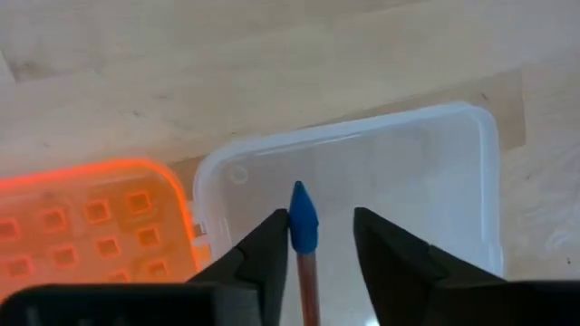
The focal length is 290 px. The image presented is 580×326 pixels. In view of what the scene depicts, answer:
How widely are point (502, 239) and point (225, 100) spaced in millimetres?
189

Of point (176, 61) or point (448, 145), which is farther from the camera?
point (448, 145)

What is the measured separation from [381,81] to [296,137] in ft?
0.169

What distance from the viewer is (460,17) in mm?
150

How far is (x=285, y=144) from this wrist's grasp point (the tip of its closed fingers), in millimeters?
43

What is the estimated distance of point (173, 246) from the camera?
0.131 m

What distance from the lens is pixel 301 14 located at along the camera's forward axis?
131mm

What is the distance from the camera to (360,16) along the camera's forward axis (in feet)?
0.450

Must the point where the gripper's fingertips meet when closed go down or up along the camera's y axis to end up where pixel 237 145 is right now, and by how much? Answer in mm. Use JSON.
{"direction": "up", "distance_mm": 28}

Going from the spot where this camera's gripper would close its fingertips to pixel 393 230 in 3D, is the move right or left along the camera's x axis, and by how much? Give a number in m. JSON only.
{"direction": "right", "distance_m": 0.019}

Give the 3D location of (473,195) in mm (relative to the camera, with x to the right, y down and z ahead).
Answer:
(106, 17, 171)

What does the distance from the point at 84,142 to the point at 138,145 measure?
20 millimetres

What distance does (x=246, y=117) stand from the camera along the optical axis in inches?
5.21

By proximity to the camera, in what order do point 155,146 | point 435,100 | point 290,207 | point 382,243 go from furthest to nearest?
point 435,100, point 155,146, point 290,207, point 382,243

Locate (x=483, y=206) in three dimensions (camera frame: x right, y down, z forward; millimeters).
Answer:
(115, 24, 175)

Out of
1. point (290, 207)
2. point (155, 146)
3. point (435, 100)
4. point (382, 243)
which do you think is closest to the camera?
point (382, 243)

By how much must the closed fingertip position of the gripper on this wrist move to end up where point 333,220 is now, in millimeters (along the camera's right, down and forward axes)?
(11, 9, 42)

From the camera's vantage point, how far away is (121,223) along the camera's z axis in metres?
0.123

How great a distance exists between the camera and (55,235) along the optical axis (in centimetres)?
11.8

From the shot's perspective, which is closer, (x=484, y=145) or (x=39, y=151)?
(x=39, y=151)

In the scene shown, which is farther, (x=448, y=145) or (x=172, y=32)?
(x=448, y=145)

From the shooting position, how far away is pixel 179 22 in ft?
0.391

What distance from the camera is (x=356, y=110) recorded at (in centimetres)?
14.4

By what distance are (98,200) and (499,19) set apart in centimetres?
21.6

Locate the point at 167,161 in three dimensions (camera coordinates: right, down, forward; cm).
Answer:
(-5.4, -0.2, 12.6)

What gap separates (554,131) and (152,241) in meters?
0.237

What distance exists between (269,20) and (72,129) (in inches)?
3.65
